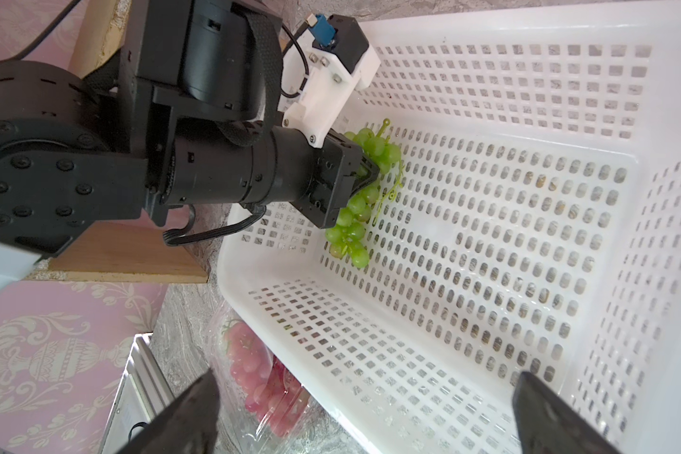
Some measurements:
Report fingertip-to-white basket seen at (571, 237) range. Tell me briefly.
Close to 22 centimeters.
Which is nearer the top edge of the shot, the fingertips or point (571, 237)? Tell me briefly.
Point (571, 237) is closer to the top edge than the fingertips.
